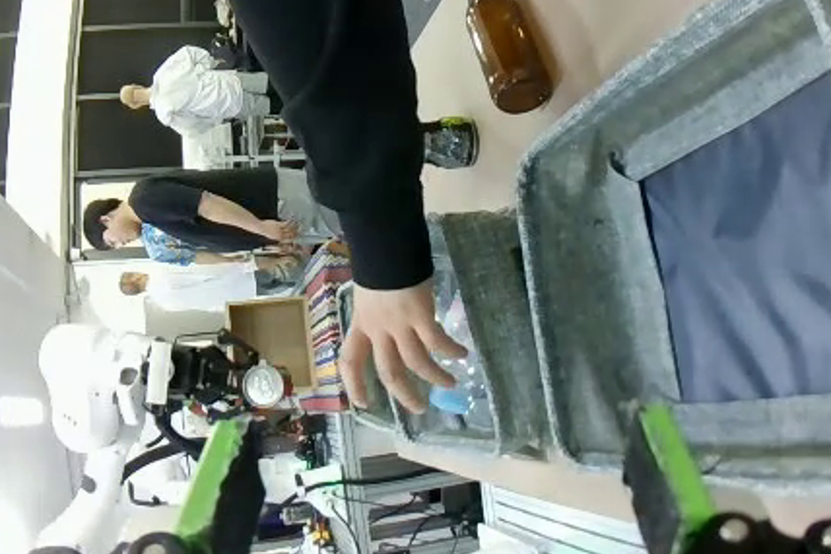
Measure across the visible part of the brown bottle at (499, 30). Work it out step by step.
Real size ≈ 5.2 cm
Opposite edges: (472, 41), (524, 21)
Size in pixels = √((524 - 472)² + (41 - 21)²) = 56 px
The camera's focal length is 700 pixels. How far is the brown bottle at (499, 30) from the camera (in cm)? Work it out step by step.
Distance = focal length · real size / size in pixels = 700 · 5.2 / 56 = 65.0 cm
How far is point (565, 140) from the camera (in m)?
0.455
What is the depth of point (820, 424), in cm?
32.9
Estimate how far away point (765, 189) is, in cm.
37.0
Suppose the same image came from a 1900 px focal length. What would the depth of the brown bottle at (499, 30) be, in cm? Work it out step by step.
Distance = focal length · real size / size in pixels = 1900 · 5.2 / 56 = 176.4 cm
